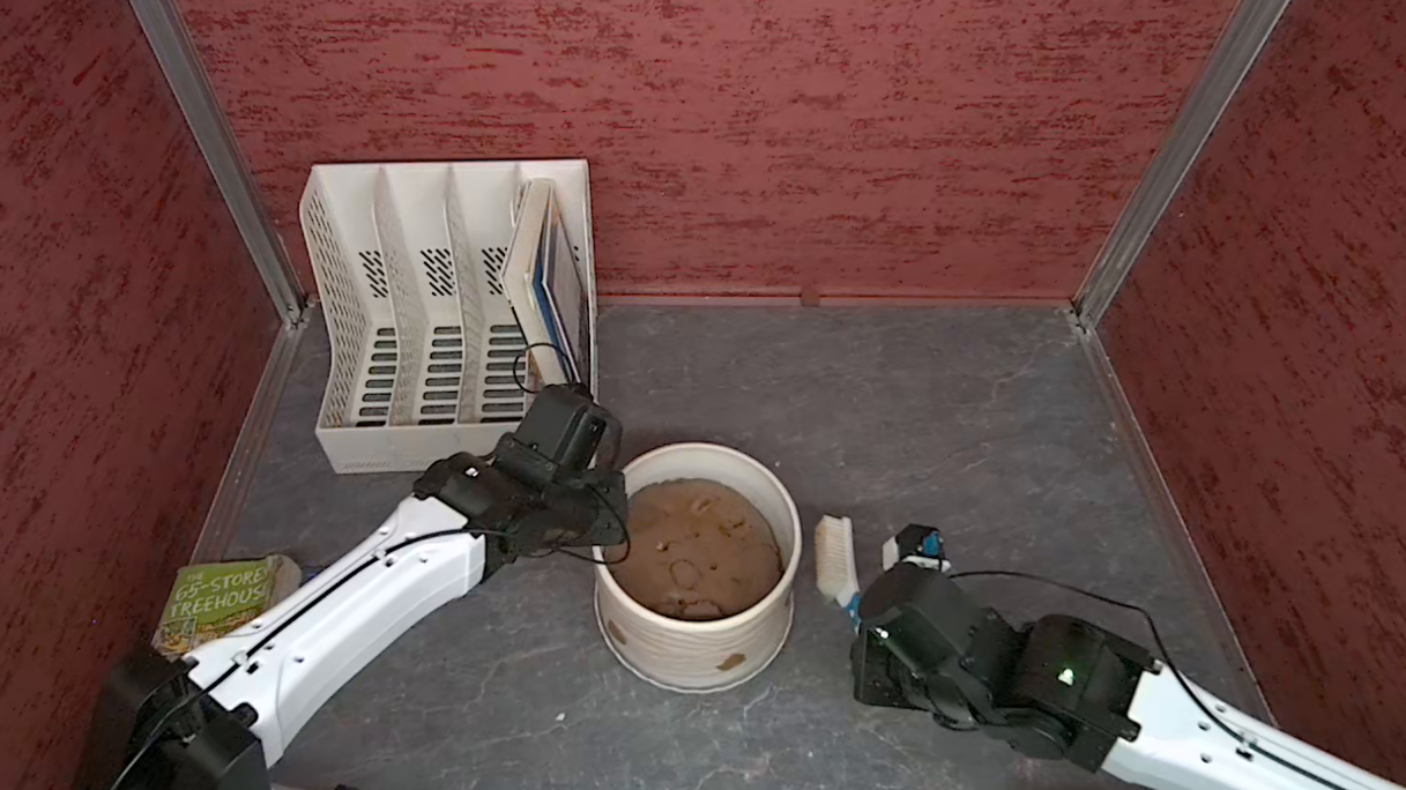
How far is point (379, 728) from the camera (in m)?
0.855
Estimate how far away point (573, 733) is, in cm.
84.9
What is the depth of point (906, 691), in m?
0.651
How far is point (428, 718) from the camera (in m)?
0.859
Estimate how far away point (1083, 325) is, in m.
1.269
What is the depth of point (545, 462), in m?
0.628
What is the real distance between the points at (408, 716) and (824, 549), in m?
0.459
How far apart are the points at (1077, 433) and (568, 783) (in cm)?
76.9
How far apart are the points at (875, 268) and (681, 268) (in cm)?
28.6
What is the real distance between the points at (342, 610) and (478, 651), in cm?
45.1
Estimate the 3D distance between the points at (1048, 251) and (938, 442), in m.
0.356
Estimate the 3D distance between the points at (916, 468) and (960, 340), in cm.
24.4
